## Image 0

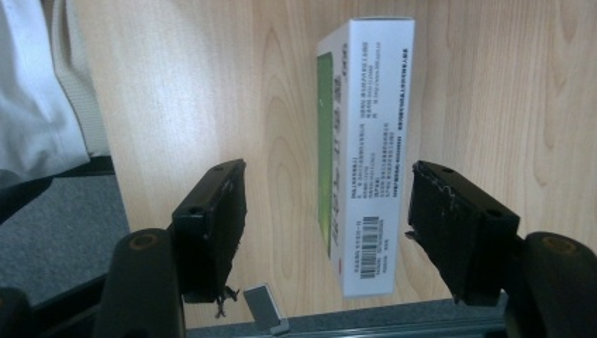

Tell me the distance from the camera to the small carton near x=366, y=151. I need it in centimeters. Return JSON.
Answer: {"value_cm": 13.4}
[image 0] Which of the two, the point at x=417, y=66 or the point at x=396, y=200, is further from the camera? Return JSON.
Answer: {"value": "point at x=417, y=66"}
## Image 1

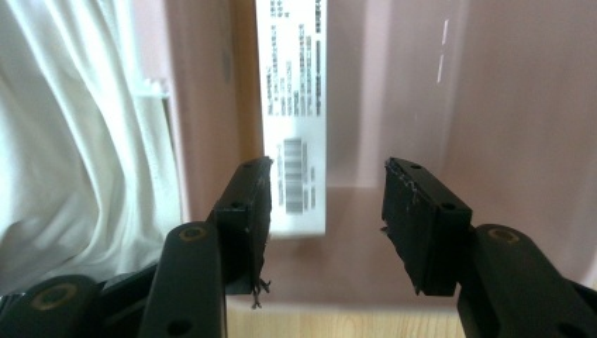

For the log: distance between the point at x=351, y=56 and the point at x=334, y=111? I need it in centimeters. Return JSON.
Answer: {"value_cm": 4.0}
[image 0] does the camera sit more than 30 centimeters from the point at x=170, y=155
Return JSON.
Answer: {"value": false}
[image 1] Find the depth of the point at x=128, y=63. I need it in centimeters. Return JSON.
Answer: {"value_cm": 23.1}
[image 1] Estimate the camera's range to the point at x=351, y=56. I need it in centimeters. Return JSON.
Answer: {"value_cm": 21.2}
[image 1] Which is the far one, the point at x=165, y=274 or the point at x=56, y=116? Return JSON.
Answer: {"value": "point at x=56, y=116"}
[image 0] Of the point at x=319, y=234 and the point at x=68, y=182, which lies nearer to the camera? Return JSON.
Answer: {"value": "point at x=319, y=234"}
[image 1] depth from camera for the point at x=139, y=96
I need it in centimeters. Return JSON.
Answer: {"value_cm": 24.6}
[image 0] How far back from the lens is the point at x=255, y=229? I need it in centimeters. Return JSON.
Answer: {"value_cm": 25.6}
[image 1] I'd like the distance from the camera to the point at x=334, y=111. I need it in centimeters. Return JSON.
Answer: {"value_cm": 22.6}
